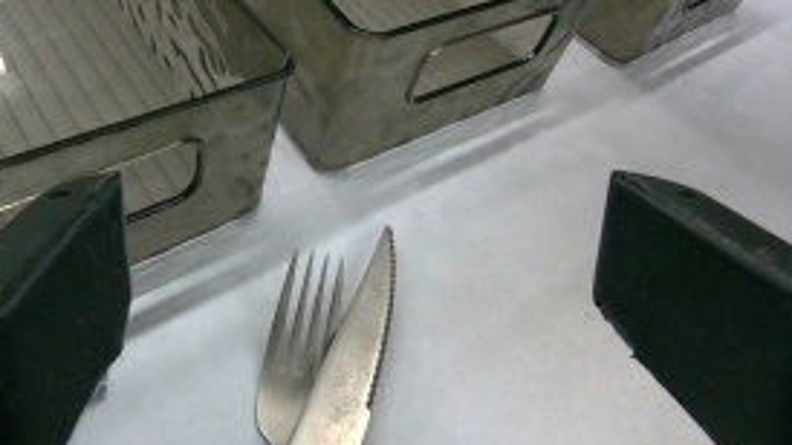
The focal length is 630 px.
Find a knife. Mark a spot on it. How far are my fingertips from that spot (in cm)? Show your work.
Where the fingertips would meet: at (368, 203), depth ≈ 11.4 cm
Knife: at (330, 434), depth ≈ 18.8 cm
Forward = object depth − fingertip depth = 18.8 − 11.4 = 7.4 cm
Right of the fingertips ≈ -0.5 cm
Down from the fingertips ≈ 7.4 cm
Straight-line distance = √(forward² + right² + down²) = √(7.4² + (-0.5)² + 7.4²) = 10.5 cm
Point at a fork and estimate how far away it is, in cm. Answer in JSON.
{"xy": [304, 327], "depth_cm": 22.1}
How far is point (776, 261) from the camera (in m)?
0.07
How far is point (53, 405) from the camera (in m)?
0.07
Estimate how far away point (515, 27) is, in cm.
28.4
